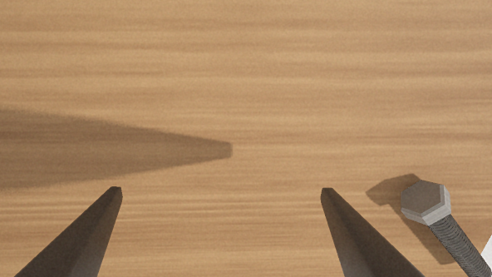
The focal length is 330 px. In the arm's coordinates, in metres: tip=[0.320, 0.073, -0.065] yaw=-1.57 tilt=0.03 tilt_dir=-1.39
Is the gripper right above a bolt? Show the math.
Bolt: pixel (433, 210)
Going straight down, the gripper lands at: (220, 150)
Offset right in the image: about 0.078 m
Offset up in the image: about -0.016 m
Image right, in the arm's axes = (cos(yaw), sin(yaw)) = (cos(-1.57), sin(-1.57)) = (0.001, -1.000)
Image up, in the arm's axes = (-sin(yaw), cos(yaw)) = (1.000, 0.001)
Move = offset right * image right + offset up * image up = 0.078 * (0.001, -1.000) + (-0.016) * (1.000, 0.001) = (-0.016, -0.078) m
Goal = tip + move = (0.320, 0.073) + (-0.016, -0.078) = (0.304, -0.005) m
Length of the move = sqrt((-0.016)^2 + (-0.078)^2) = 0.080 m
Lined up (within 0.02 m)? 0.080 >= 0.02, so no
